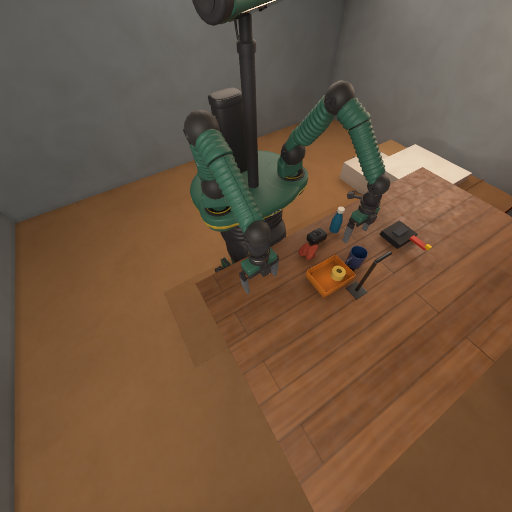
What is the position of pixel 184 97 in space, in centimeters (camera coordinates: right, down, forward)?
(-75.6, -167.5, 248.1)

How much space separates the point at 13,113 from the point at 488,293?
11.242 feet

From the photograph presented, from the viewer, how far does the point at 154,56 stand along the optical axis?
2.130m

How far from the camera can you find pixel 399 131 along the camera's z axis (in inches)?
109.99

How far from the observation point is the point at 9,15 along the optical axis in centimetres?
159.6

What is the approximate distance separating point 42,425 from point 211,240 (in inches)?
66.24

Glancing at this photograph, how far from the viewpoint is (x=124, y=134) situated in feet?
7.965

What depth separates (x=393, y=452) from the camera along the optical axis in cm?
76.3

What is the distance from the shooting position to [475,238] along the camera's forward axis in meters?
1.251

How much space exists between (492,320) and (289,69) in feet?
10.543

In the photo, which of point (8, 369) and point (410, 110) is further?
point (410, 110)

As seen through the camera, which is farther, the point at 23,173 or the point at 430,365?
the point at 23,173

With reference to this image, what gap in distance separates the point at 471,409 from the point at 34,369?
111.78 inches

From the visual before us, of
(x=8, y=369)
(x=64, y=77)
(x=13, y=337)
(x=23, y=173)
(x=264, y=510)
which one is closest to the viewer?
(x=264, y=510)

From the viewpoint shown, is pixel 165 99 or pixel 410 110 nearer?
pixel 165 99

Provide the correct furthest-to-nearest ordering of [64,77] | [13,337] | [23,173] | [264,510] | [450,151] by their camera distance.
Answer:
[450,151] > [23,173] > [64,77] > [13,337] > [264,510]

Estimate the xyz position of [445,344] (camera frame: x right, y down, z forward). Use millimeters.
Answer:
(766, 358, 949)

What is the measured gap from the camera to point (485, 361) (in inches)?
35.74

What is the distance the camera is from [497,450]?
1.298 meters

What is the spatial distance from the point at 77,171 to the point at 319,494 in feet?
10.227

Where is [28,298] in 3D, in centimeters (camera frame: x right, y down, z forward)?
(-188.8, 35.3, 194.8)

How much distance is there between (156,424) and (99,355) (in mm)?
645

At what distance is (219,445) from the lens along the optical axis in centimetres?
135.3
